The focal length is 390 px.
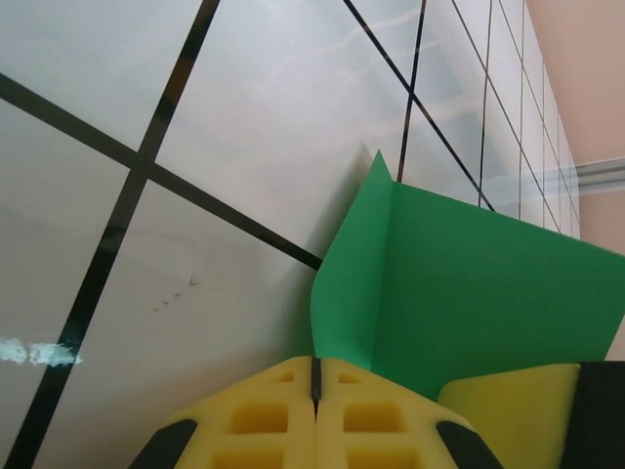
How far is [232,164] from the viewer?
9.8 centimetres

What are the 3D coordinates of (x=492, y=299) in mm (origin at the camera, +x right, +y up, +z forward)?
(55, -19, 117)

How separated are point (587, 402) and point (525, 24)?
0.463m

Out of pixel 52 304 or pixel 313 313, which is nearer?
pixel 52 304

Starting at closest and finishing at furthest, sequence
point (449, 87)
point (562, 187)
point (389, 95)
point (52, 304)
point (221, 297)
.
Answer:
point (52, 304), point (221, 297), point (389, 95), point (449, 87), point (562, 187)

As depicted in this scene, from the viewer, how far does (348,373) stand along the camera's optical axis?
82mm

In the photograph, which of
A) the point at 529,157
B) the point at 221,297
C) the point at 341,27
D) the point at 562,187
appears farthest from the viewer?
the point at 562,187

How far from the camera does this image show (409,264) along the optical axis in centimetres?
13.3

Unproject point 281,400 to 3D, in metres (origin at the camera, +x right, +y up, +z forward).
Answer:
(-0.005, -0.030, 0.071)

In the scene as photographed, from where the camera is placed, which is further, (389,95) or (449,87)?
(449,87)

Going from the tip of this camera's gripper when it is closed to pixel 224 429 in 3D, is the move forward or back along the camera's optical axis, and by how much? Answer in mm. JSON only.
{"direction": "back", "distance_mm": 30}

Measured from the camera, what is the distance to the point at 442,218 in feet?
0.430

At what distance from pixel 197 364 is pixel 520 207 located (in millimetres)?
327

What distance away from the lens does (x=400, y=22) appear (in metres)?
0.180

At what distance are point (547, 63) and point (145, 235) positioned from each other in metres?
0.596

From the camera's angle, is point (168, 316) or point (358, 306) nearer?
point (168, 316)

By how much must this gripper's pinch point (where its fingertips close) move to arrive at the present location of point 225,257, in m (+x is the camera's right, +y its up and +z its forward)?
(-0.022, 0.029, 0.001)

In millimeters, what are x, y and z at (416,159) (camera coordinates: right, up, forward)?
(49, 36, 180)

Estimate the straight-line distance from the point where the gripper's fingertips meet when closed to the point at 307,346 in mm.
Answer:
21

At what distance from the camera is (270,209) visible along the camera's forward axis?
107 millimetres

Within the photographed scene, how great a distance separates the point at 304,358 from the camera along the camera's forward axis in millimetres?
89

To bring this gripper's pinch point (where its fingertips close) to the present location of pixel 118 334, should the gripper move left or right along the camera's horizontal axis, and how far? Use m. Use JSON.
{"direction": "left", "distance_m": 0.038}

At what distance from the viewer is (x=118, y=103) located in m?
0.077

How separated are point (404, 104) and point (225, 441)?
15.9 cm

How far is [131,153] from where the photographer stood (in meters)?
0.078

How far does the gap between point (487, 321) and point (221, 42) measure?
0.109 m
